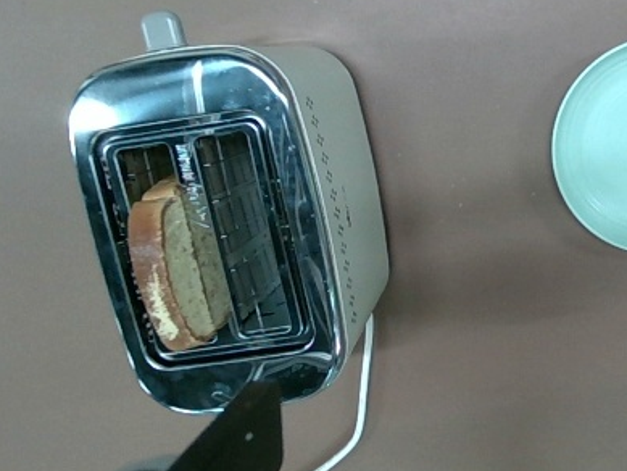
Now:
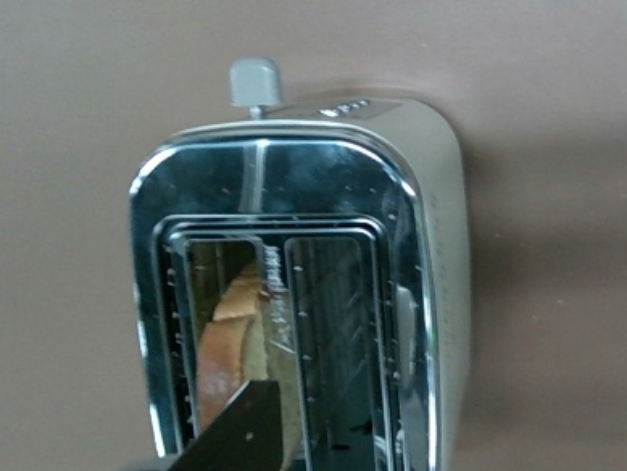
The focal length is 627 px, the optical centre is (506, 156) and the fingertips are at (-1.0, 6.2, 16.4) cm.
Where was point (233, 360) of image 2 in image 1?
[155, 223]
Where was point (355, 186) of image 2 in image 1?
[236, 88]
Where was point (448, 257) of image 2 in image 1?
[337, 153]
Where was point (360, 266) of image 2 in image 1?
[251, 154]
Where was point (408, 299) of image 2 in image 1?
[290, 173]
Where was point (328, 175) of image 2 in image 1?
[214, 82]
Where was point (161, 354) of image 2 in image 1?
[108, 242]
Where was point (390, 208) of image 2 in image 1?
[266, 102]
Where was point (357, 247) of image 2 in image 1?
[247, 139]
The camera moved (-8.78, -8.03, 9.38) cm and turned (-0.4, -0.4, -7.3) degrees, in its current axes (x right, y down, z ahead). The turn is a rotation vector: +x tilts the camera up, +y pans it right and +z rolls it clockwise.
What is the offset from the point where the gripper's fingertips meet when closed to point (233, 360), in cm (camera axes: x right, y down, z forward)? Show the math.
In image 1: (155, 223)
Lens distortion: small
With the camera's turn undone = (155, 223) rotated by (0.4, 0.4, 7.3) degrees = (156, 174)
Parallax in y = 174 − 360 = -186 px
Pixels from centre = 174 − 156 = 18 px
Depth = (focal length × move down − pixels from centre × move ahead) ÷ parallax = (627 × (-8.03) − 18 × 9.38) ÷ (-186) = (-5034.81 − 168.84) ÷ (-186) = -5203.65 ÷ (-186) = 28.0 cm
Right of the camera = (x − centre x) × depth ÷ focal length = (233 − 506) × 28.0 ÷ 627 = -12.2 cm
Down from the camera = (y − centre y) × depth ÷ focal length = (360 − 156) × 28.0 ÷ 627 = 9.1 cm
From the fingertips = (right, down, depth) − fingertips = (-12.2, 9.1, 28.0) − (-1.0, 6.2, 16.4) = (-11.2, 2.9, 11.6) cm
If I closed now, would that point be between the fingertips? no
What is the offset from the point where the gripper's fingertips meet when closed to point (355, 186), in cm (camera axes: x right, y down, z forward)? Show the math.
In image 1: (236, 88)
Lens distortion: small
With the camera's turn undone = (236, 88) rotated by (0.4, 0.4, 7.3) degrees = (252, 50)
Parallax in y = 50 − 186 = -136 px
Pixels from centre = 50 − 156 = -106 px
Depth = (focal length × move down − pixels from centre × move ahead) ÷ parallax = (627 × (-8.03) − (-106) × 9.38) ÷ (-136) = (-5034.81 − (-994.28)) ÷ (-136) = -4040.53 ÷ (-136) = 29.7 cm
Right of the camera = (x − centre x) × depth ÷ focal length = (355 − 506) × 29.7 ÷ 627 = -7.2 cm
Down from the camera = (y − centre y) × depth ÷ focal length = (186 − 156) × 29.7 ÷ 627 = 1.4 cm
From the fingertips = (right, down, depth) − fingertips = (-7.2, 1.4, 29.7) − (-1.0, 6.2, 16.4) = (-6.2, -4.8, 13.3) cm
If I closed now, would that point be between the fingertips? no
